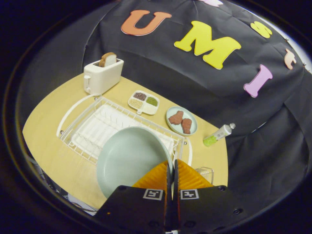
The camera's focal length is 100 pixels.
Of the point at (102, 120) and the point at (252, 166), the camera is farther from the point at (252, 166).
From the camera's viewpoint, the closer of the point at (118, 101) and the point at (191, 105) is the point at (118, 101).
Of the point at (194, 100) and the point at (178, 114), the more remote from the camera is the point at (194, 100).
